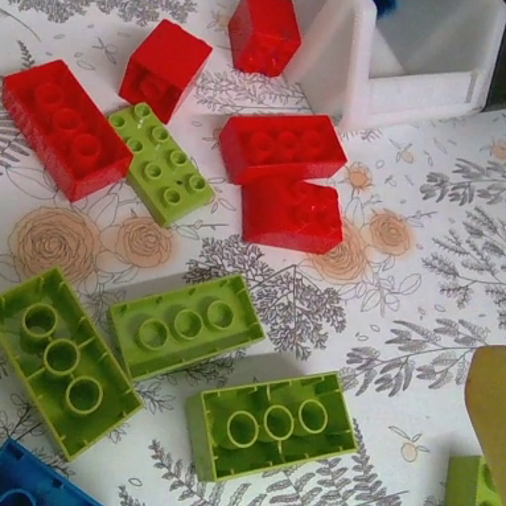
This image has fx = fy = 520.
1. Where, right or left, would the blue lego at x=17, y=478 be in a left-right mirrored copy of the picture? Return JSON.
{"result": "right"}
2. A graduated filter darkens the photo progressively toward its top edge. Which of the blue lego at x=17, y=478 or the lime green brick at x=171, y=330 gets darkened more? Return JSON.
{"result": "the lime green brick"}
3. In 'from the camera, the lime green lego at x=77, y=383 is on the ___ of the lime green brick at x=171, y=330', which option is incorrect, left or right? Return JSON.
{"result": "right"}
4. Would the lime green lego at x=77, y=383 be right of centre in a horizontally flipped copy of this image? Return JSON.
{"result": "yes"}
5. Which way, left or right in the image, would the blue lego at x=17, y=478 be shoved if the lime green brick at x=171, y=330 were pushed straight into it? Return JSON.
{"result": "left"}
